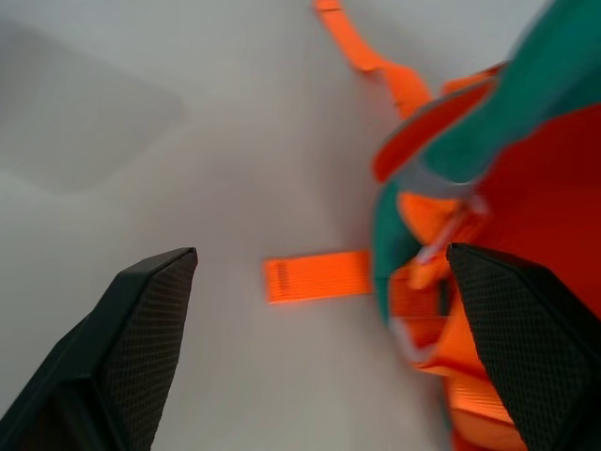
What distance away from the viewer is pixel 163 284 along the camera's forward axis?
0.077 meters

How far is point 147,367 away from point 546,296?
0.245 ft

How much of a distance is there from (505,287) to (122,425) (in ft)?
0.250

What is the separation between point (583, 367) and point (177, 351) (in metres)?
0.078

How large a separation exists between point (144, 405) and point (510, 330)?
0.073m

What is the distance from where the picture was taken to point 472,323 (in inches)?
3.59

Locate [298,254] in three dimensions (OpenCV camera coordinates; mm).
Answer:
(1, 15, 197)

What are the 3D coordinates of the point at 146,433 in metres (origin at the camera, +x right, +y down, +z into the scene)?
(-0.028, 0.039, 0.068)

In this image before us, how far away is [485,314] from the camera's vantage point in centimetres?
8.4

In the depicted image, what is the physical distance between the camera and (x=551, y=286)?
0.229 feet

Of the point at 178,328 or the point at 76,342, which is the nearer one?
the point at 76,342

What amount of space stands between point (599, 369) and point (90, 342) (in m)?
0.079

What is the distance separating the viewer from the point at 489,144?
0.104m

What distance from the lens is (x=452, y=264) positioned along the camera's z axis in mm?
102

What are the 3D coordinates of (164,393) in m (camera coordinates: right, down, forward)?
(-0.027, 0.035, 0.077)

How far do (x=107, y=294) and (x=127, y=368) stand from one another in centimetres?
1.5

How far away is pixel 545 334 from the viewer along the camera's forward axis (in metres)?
0.065

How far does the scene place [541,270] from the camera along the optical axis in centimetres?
7.4

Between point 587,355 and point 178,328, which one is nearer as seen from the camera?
point 587,355

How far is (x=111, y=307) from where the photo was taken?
65 mm

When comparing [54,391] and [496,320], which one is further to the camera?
[496,320]
